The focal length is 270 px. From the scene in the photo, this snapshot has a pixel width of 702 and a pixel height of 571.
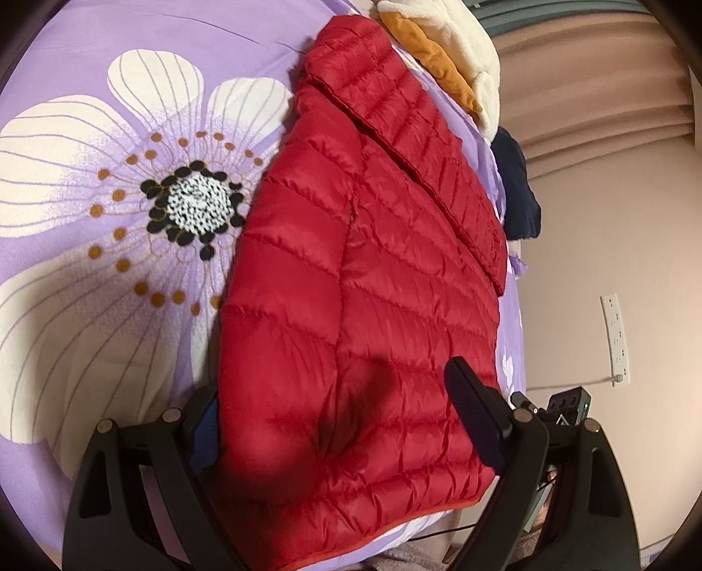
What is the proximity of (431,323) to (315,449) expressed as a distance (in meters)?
0.136

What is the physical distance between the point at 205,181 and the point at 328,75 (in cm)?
14.4

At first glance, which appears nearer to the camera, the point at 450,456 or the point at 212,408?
the point at 212,408

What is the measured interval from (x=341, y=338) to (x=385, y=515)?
11.7cm

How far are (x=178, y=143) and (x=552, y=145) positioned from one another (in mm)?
1738

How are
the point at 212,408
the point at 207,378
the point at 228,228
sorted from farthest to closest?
1. the point at 228,228
2. the point at 207,378
3. the point at 212,408

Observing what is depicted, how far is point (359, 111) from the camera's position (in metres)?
0.200

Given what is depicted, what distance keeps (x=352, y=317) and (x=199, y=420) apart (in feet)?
0.339

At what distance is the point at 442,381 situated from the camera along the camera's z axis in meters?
0.193

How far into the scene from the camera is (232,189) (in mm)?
136

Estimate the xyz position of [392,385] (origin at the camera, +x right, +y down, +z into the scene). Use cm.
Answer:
(2.5, 6.0, 15.5)

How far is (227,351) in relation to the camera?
0.337ft

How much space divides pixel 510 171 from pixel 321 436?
2.522 feet

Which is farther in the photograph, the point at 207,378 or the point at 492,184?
the point at 492,184

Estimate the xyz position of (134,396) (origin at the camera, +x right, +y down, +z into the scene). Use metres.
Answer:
(-0.091, 0.046, 0.078)

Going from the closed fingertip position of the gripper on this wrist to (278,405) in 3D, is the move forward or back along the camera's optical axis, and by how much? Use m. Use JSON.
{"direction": "back", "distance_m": 0.027}

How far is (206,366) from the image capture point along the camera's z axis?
0.352 feet

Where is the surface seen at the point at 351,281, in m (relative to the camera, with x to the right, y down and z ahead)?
(0.000, -0.003, 0.166)

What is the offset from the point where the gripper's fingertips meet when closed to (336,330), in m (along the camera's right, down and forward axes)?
(-0.008, -0.011, 0.014)

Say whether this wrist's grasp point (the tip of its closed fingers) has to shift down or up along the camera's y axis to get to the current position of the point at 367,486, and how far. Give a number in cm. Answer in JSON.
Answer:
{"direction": "down", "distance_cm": 8.1}

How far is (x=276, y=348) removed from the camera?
11.2 centimetres

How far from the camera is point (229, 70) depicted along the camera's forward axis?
0.477 ft

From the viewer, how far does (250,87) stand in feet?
0.521

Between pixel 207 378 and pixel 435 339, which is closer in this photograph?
pixel 207 378

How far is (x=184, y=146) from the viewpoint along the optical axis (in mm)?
118

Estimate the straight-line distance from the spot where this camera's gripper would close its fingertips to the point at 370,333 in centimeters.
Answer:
3.3

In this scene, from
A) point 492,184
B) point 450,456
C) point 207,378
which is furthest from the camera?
point 492,184
